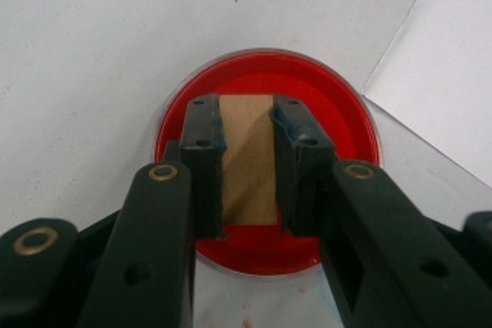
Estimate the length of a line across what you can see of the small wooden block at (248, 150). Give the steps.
Physical size ≈ 3.9 cm
Opposite edges: (247, 96), (250, 225)
Size in the image = √((250 - 247)² + (225 - 96)²) = 129 px
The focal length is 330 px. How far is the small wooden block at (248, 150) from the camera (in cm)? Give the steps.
Distance from the camera = focal length · physical size / size in the image = 330 · 3.9 / 129 = 10.0 cm
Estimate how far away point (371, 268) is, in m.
0.06
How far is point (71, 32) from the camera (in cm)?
13.7
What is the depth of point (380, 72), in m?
0.13
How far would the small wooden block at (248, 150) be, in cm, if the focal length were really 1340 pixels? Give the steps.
Distance from the camera = focal length · physical size / size in the image = 1340 · 3.9 / 129 = 40.5 cm
